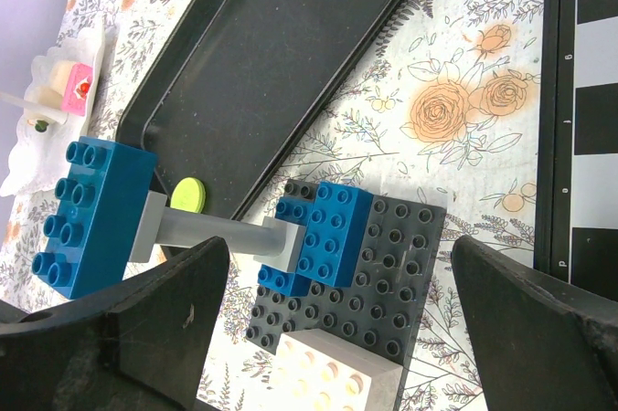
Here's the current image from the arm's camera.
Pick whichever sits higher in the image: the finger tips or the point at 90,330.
the finger tips
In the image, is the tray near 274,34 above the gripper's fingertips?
yes
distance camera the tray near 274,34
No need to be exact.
368 mm
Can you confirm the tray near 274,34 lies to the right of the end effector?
no
